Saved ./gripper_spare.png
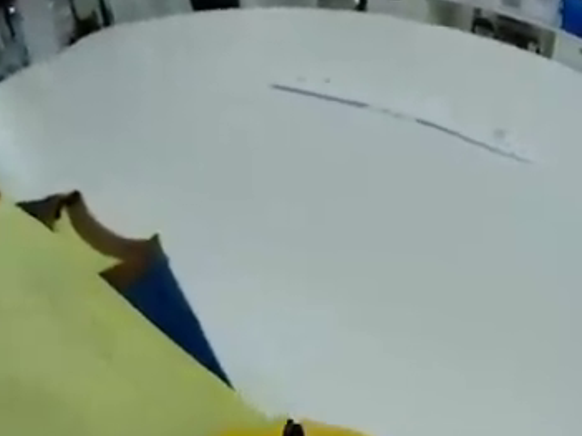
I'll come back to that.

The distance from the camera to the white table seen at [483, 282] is 17 cm.
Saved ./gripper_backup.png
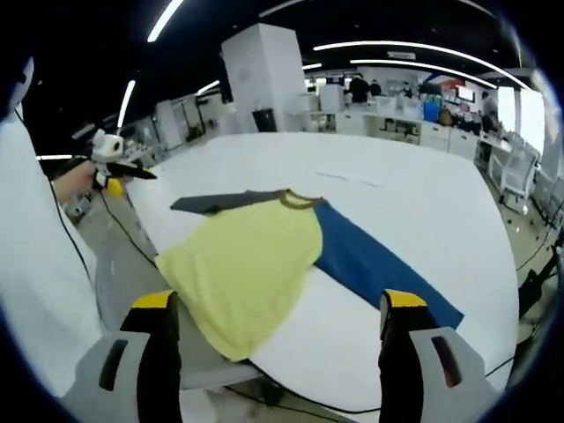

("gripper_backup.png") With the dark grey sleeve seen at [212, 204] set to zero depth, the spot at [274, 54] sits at 166 cm.
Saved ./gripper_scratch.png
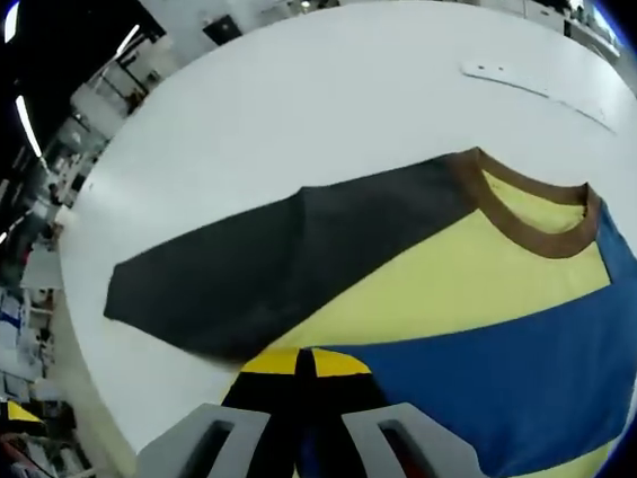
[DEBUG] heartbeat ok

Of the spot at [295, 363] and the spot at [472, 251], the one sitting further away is the spot at [472, 251].
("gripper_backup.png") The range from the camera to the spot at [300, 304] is 28 cm.
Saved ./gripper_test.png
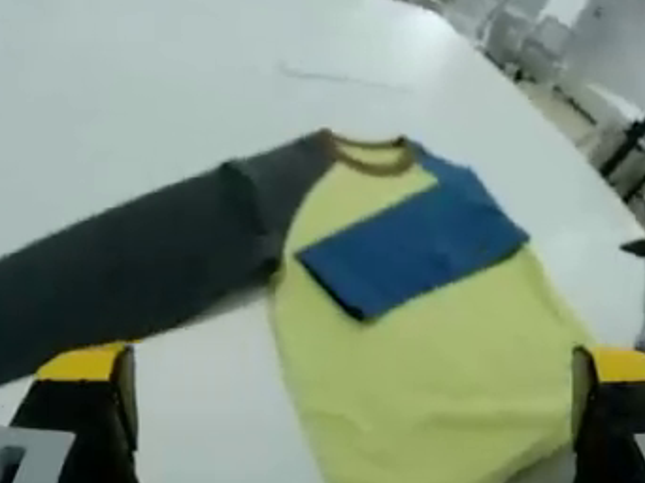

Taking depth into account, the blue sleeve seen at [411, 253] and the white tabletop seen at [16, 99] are 47 cm apart.
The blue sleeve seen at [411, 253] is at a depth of 40 cm.
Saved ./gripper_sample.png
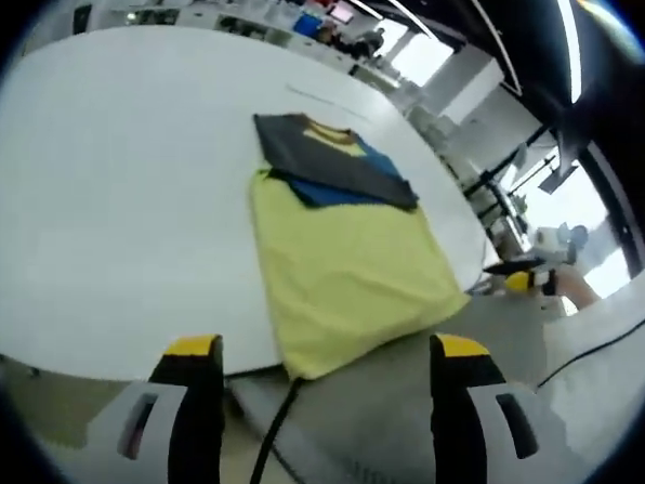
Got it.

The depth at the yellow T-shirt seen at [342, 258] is 27 cm.
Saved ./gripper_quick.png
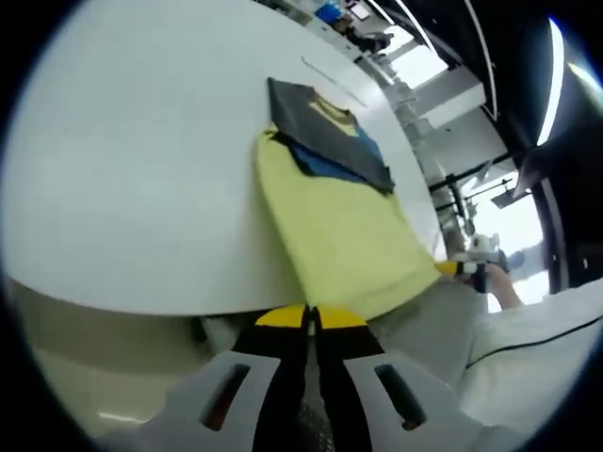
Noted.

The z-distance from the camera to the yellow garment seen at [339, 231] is 26 cm.
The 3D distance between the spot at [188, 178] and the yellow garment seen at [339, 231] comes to 19 cm.
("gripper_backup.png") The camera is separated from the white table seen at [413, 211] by 40 cm.
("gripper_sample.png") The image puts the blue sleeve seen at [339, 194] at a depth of 33 cm.
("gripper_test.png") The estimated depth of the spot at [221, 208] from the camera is 35 cm.
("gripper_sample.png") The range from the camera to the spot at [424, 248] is 39 cm.
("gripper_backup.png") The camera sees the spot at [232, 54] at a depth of 247 cm.
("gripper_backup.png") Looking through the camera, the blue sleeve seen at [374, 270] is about 30 cm away.
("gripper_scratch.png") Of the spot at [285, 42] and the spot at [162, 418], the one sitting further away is the spot at [285, 42].
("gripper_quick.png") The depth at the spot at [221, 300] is 15 cm.
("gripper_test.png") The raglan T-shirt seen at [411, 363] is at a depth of 32 cm.
